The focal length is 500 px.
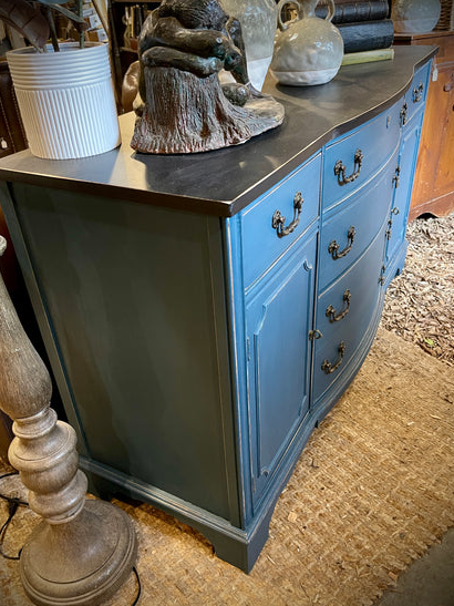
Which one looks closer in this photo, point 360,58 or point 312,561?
point 312,561

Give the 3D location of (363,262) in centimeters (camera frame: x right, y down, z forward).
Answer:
(42, -13, 156)

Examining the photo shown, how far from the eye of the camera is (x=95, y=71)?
2.99 ft

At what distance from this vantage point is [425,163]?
2.62 m

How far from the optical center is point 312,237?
1.16 meters

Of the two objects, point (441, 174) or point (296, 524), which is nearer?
point (296, 524)

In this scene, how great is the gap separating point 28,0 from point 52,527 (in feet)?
3.51

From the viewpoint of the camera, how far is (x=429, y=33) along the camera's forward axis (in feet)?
7.33

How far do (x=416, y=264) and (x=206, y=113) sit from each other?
6.17 ft

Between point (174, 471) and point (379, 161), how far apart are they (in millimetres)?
1022

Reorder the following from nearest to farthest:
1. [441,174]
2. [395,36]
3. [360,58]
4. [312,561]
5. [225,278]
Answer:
1. [225,278]
2. [312,561]
3. [360,58]
4. [395,36]
5. [441,174]

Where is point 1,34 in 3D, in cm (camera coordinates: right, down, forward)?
(-205, -243, 454)

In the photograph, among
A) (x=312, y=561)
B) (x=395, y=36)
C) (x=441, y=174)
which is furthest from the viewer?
(x=441, y=174)

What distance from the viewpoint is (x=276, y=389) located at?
3.72 feet

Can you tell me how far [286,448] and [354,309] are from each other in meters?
0.52

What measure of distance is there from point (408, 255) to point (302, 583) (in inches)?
73.8

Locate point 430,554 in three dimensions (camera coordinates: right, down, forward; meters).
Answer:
(0.50, 0.62, 1.23)

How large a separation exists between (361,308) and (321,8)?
101 cm

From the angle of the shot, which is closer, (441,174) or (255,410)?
(255,410)

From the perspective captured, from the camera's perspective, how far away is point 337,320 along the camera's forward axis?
1.42m

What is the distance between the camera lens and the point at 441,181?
2789mm

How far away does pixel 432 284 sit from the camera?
2364mm

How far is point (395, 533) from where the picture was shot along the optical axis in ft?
4.20
